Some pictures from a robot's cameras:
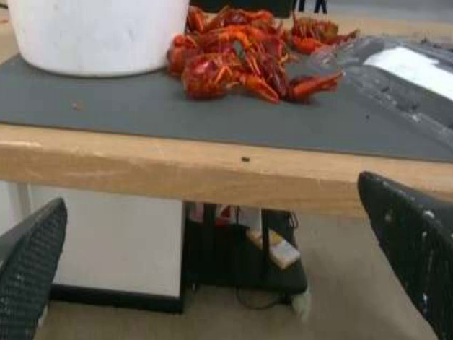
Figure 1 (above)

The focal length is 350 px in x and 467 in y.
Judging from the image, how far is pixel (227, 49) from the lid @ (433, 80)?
Approximately 18.9 cm

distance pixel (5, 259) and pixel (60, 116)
Approximately 21.3 cm

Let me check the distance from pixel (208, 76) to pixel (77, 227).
Approximately 89.7 cm

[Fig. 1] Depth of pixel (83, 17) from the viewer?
Approximately 31.0 cm

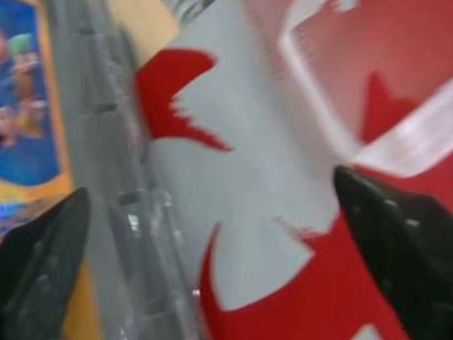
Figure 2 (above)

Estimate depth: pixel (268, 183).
Approximately 27.7 cm

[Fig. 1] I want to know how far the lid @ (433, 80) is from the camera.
Approximately 33.7 cm

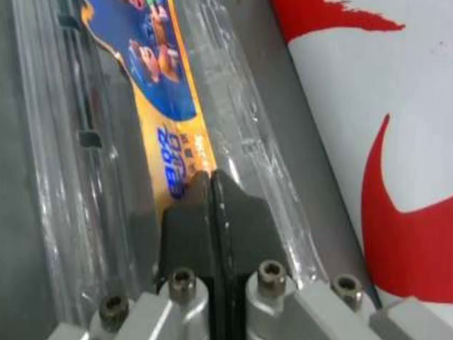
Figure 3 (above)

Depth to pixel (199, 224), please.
Approximately 11.7 cm

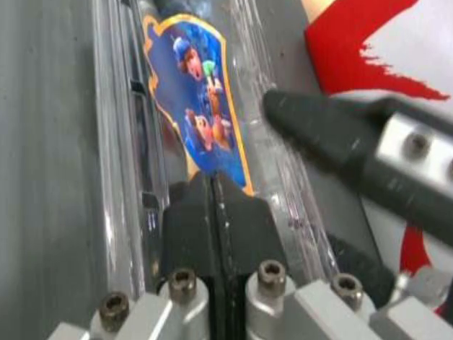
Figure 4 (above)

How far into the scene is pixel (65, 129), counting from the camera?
Approximately 12.2 cm

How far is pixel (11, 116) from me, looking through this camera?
Approximately 10.8 cm

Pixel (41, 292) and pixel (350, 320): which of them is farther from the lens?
Pixel (41, 292)

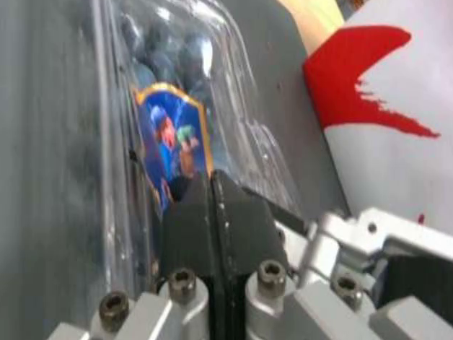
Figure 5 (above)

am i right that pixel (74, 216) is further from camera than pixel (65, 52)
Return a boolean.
False

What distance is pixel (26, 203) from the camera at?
Approximately 11.5 cm

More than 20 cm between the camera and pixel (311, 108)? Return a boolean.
True

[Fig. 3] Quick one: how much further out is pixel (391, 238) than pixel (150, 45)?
Approximately 10.4 cm

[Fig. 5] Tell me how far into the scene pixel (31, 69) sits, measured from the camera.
Approximately 13.6 cm

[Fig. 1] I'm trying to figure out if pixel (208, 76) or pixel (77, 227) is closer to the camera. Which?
Pixel (208, 76)

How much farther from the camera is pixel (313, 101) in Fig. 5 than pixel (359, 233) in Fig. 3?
9.5 cm

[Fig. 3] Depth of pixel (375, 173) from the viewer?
Approximately 27.4 cm

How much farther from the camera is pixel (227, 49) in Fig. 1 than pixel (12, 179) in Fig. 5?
25.6 cm

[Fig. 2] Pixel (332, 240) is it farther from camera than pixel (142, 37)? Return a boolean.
False

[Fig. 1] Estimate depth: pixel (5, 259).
Approximately 7.5 cm

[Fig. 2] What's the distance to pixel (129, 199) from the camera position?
Approximately 28.4 cm

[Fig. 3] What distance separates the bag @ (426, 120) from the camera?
Approximately 25.2 cm

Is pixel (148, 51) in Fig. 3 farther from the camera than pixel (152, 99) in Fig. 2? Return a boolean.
False

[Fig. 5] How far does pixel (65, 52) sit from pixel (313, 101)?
Approximately 27.8 cm

